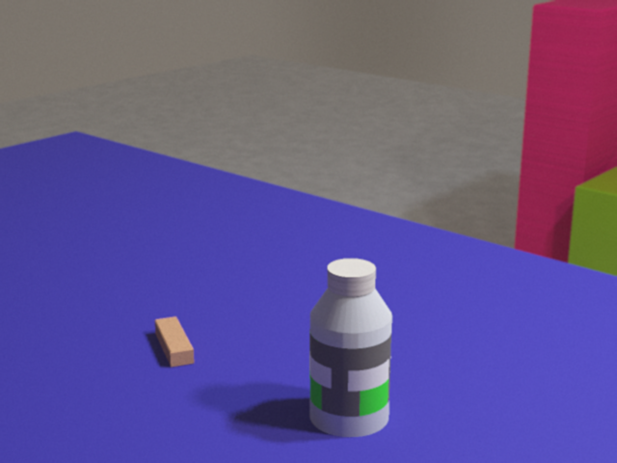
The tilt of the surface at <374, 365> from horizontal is 90 deg.
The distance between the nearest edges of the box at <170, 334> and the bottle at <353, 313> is 106 mm.
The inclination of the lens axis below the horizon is 20 deg.
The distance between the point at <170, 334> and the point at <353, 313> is 189 mm.
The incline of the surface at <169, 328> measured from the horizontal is 0 deg.
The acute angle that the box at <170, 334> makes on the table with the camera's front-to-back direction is 20 deg.
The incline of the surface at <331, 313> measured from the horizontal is 58 deg.
